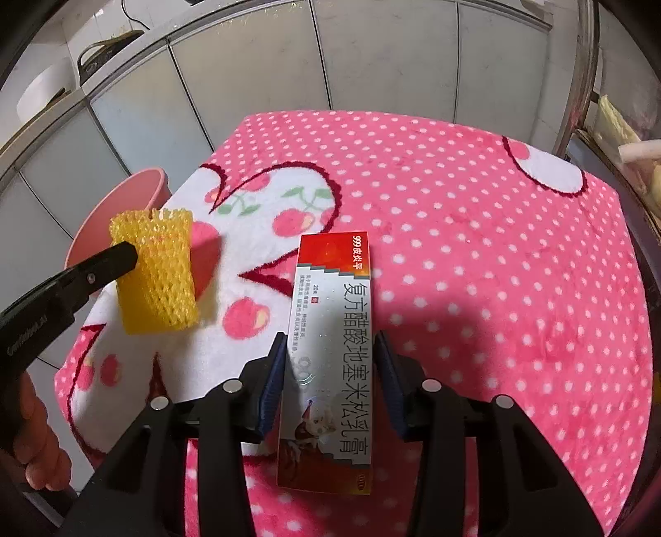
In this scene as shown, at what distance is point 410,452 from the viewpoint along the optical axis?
0.320 feet

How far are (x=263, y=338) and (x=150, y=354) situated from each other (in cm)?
9.4

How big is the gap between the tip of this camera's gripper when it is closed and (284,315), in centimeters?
3.7

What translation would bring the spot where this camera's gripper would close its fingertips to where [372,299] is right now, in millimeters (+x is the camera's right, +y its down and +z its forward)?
(23, -21, 18)

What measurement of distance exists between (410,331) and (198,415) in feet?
0.365

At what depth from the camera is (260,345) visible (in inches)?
5.53

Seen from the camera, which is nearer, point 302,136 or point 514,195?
point 514,195

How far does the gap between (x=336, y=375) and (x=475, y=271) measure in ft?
0.362

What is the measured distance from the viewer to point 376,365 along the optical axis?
0.107 meters

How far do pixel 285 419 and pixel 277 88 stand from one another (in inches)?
29.66

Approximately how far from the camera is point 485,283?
14.0cm

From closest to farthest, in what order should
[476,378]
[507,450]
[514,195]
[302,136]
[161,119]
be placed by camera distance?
[507,450] → [476,378] → [514,195] → [302,136] → [161,119]

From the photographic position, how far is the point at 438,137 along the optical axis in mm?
221

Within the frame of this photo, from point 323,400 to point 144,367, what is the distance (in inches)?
5.46

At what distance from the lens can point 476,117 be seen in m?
0.626

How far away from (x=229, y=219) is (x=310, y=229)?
7.7 centimetres

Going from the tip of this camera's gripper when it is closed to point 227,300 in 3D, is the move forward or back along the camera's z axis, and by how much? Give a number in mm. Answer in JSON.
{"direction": "forward", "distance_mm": 31}

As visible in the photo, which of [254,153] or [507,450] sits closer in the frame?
[507,450]

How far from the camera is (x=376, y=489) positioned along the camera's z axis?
89 millimetres

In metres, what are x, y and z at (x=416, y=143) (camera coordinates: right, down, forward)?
(0.086, -0.130, 0.222)

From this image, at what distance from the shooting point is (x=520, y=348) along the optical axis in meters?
0.114

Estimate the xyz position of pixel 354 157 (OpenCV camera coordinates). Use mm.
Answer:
(22, -111, 224)

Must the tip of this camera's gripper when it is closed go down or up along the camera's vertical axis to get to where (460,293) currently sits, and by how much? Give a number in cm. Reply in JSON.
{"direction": "up", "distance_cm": 2.5}

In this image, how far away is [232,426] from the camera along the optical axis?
59 mm

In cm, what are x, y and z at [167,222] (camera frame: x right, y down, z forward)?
(-10.5, -3.3, 13.6)

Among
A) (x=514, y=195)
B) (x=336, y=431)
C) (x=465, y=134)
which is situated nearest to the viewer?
(x=336, y=431)

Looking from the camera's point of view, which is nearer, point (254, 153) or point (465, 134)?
point (465, 134)
